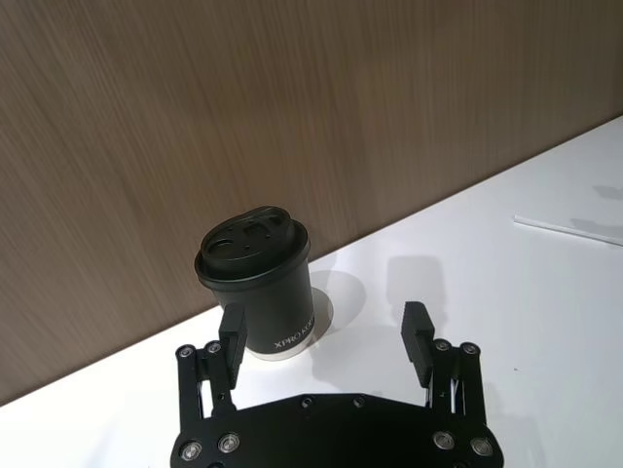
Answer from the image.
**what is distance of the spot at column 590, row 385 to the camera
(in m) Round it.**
0.24

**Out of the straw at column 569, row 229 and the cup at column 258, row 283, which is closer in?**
cup

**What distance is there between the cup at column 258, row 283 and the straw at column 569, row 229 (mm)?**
321

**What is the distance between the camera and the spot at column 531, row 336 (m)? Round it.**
0.28

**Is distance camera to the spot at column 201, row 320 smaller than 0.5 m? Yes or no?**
Yes

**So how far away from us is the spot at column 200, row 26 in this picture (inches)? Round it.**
12

